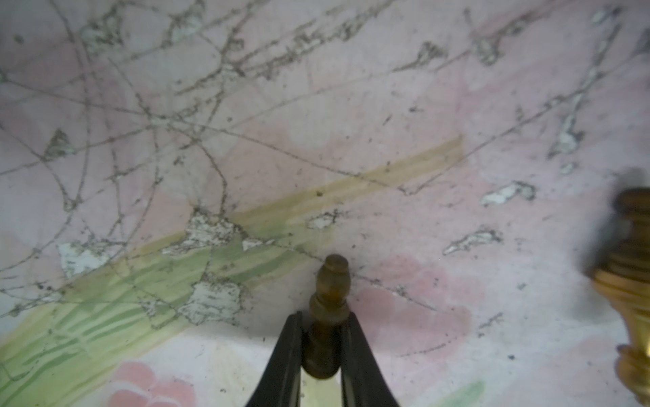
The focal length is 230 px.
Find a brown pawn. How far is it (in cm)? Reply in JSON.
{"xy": [328, 306], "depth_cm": 8.4}
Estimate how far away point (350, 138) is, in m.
0.074
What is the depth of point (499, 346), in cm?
9.9
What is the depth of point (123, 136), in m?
0.074
